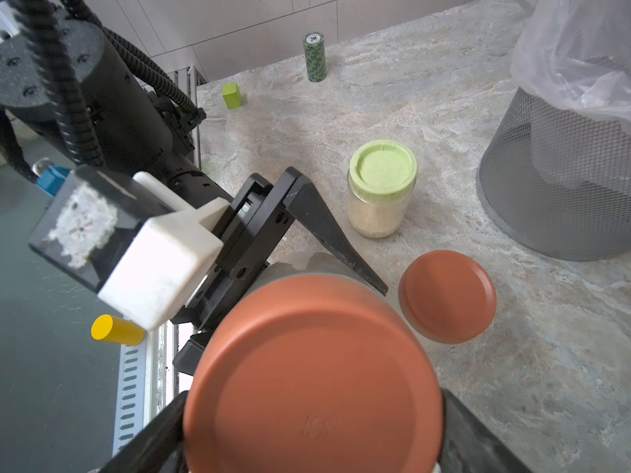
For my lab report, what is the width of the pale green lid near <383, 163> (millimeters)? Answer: roughly 80 millimeters
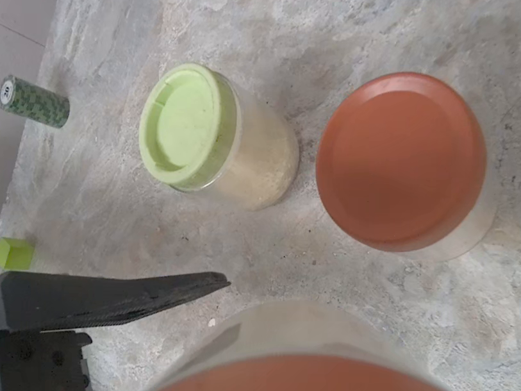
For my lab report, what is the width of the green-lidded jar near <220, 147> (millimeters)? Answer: roughly 76 millimeters
